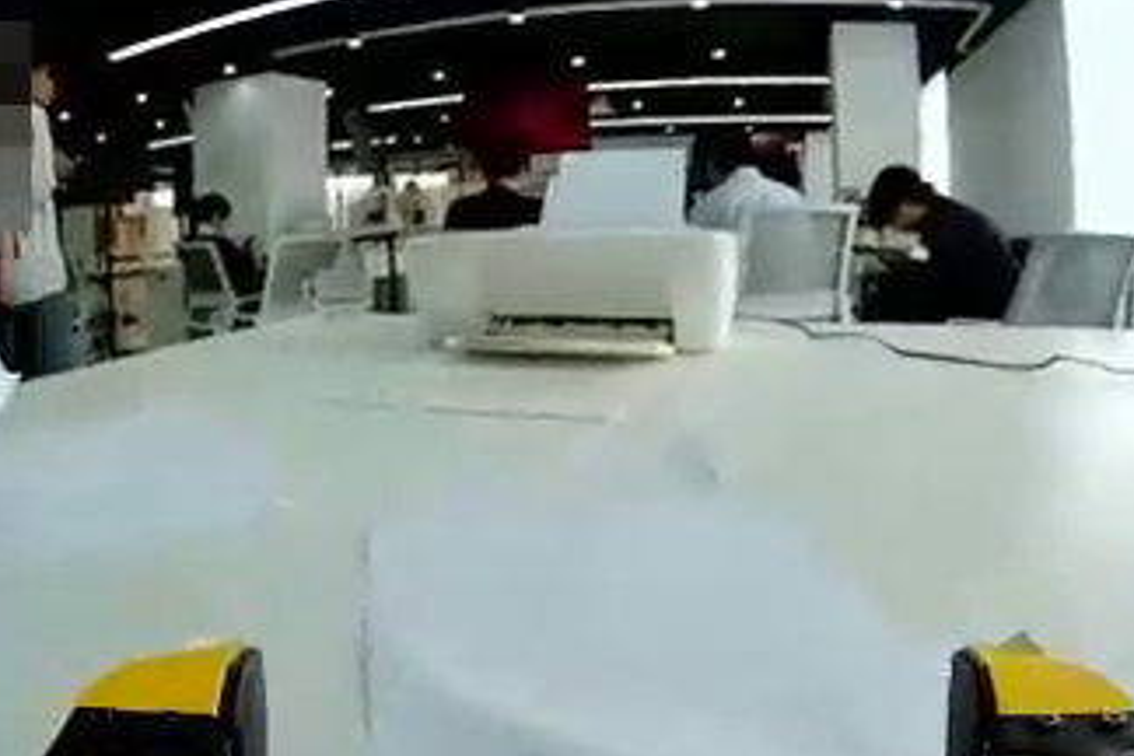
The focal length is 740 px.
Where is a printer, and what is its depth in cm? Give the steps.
Pixel: (596, 295)
Endpoints: (414, 294), (733, 294)
Size in pixels = 733 - 414 = 319 px
Real size ≈ 40.5 cm
Depth = focal length · real size / size in pixels = 740 · 40.5 / 319 = 93.9 cm
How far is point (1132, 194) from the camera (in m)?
2.950
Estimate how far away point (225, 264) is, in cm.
350.6
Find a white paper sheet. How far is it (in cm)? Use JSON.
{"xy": [607, 673], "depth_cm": 24.4}
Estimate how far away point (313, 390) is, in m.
0.707
